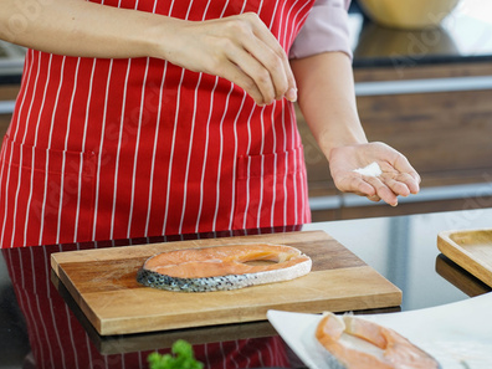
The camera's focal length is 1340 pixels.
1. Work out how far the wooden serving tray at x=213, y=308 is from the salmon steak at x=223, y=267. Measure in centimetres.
9.1 centimetres.
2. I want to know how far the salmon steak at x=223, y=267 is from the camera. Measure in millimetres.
1528 millimetres.
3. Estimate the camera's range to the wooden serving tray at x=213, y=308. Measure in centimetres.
144.7 centimetres.
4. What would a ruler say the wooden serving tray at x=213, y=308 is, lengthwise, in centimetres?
36.2 centimetres.
